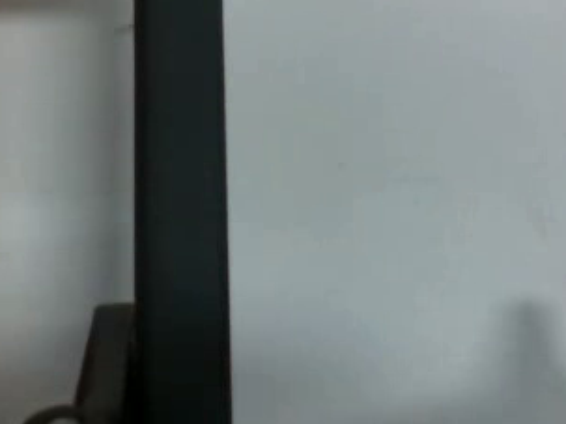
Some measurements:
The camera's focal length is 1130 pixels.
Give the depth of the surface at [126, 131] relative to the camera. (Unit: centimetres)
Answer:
Its depth is about 24.5 cm.
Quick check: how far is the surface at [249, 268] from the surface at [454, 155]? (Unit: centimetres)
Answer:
Straight line: 5.0 cm.
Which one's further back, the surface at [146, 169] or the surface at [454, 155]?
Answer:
That's the surface at [454, 155].
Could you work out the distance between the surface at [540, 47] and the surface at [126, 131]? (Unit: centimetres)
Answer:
They're about 9.2 cm apart.
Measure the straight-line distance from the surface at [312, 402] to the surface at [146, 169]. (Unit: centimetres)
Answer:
About 8.6 cm, straight-line.
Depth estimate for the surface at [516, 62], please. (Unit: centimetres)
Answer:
The surface at [516, 62] sits about 24.8 cm away.
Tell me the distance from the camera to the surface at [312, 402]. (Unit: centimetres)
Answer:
23.0 cm.
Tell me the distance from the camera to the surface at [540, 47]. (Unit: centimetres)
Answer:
Somewhere near 24.9 cm.
